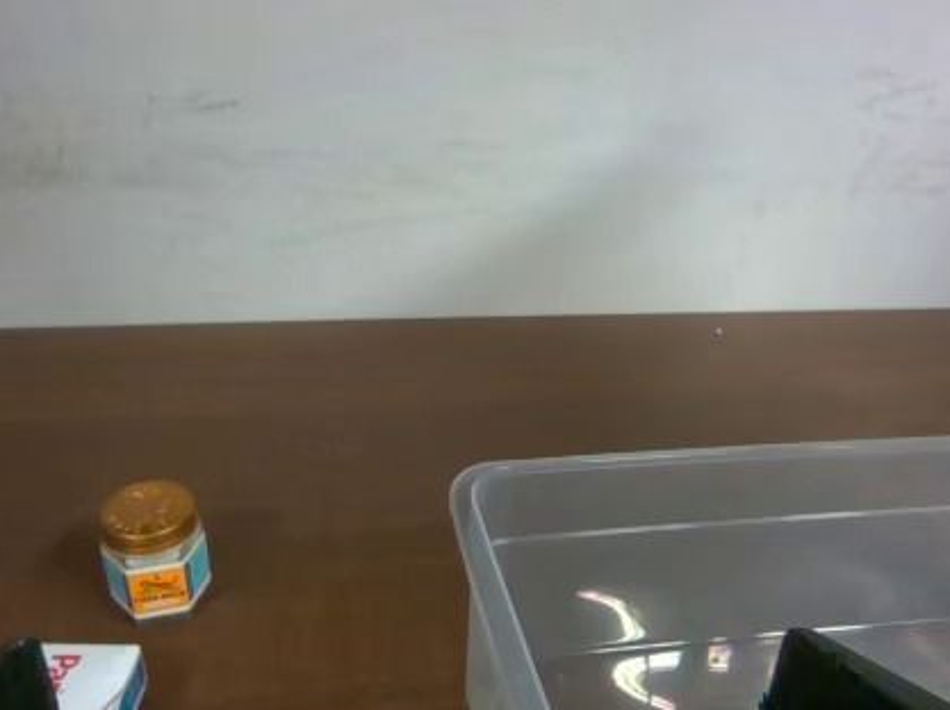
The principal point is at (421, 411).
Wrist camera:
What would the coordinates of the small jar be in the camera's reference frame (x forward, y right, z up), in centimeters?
(30.4, -10.9, -5.6)
